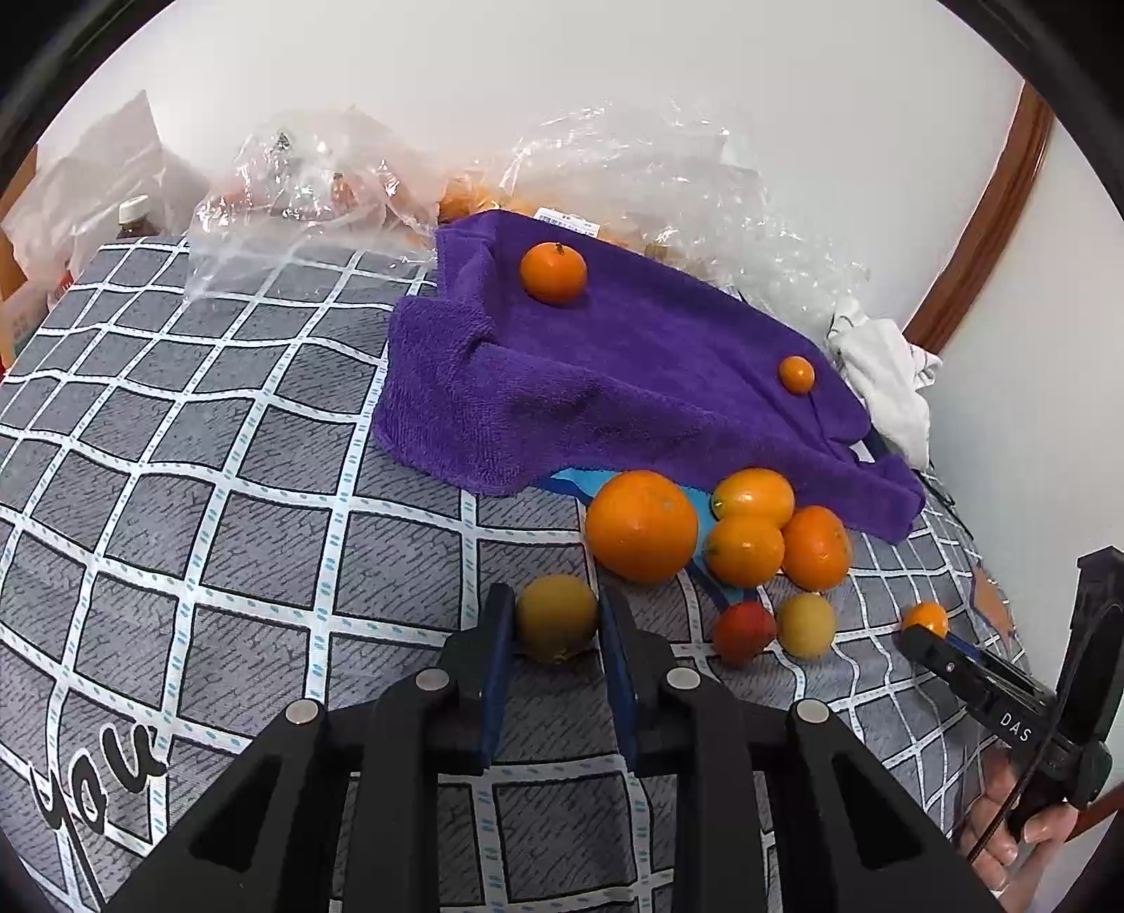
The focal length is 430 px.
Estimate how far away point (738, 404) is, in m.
0.265
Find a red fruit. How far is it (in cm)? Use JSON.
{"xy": [742, 631], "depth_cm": 13.2}
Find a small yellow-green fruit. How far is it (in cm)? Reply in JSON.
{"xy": [557, 615], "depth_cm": 10.9}
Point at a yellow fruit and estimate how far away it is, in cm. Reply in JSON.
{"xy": [806, 624], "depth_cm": 14.4}
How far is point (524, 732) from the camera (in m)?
0.102
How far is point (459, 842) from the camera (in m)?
0.076
